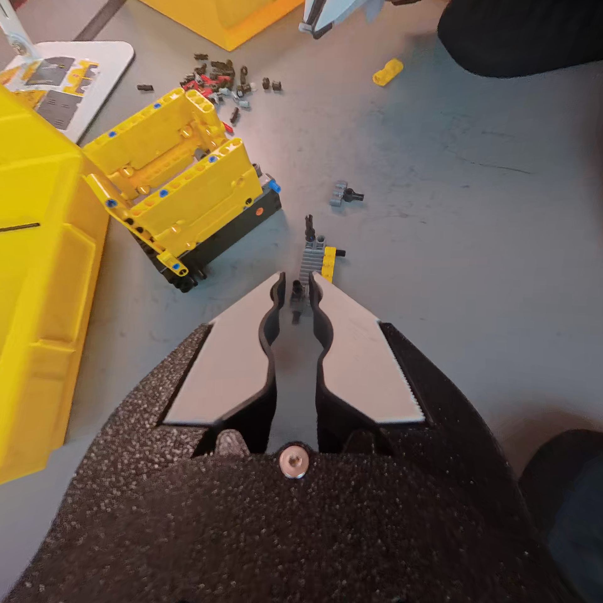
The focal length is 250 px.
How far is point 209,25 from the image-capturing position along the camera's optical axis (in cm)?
28.1

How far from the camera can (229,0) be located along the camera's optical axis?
9.73 inches

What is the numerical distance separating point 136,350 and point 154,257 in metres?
0.068

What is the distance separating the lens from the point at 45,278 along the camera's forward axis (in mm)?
146

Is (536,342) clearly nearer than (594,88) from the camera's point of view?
Yes

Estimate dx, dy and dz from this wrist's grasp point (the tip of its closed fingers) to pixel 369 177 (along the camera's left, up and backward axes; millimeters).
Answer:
(-58, 91, -62)

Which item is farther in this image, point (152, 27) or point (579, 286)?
point (152, 27)

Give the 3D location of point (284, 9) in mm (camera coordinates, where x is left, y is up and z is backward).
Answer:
(20, 347, -301)

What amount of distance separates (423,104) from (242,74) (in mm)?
190

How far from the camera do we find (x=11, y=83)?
288mm

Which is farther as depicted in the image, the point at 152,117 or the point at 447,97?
the point at 447,97

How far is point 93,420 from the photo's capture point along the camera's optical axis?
16.6 centimetres

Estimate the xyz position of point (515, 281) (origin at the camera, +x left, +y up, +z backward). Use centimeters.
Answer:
(-14.6, 1.3, -17.2)

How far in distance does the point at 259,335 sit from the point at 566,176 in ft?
0.880

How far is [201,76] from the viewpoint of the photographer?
279 millimetres

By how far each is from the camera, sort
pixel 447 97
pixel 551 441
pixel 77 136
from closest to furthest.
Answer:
pixel 551 441
pixel 447 97
pixel 77 136

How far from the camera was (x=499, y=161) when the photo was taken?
208mm

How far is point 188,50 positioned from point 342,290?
0.358m

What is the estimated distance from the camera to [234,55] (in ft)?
0.957

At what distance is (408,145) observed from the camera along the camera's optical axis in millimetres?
223

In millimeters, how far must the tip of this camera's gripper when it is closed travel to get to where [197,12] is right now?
349

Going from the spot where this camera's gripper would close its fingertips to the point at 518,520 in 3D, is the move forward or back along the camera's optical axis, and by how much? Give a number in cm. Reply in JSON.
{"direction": "back", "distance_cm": 10.5}

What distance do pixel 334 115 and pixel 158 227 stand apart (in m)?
0.206

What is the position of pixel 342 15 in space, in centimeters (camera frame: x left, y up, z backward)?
(-2.9, 20.3, -18.0)

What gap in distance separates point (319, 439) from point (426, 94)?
0.315 meters

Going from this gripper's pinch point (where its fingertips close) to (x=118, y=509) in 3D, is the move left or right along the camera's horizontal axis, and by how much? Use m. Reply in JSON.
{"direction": "left", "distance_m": 0.034}

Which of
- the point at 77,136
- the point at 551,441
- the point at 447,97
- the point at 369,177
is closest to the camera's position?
the point at 551,441
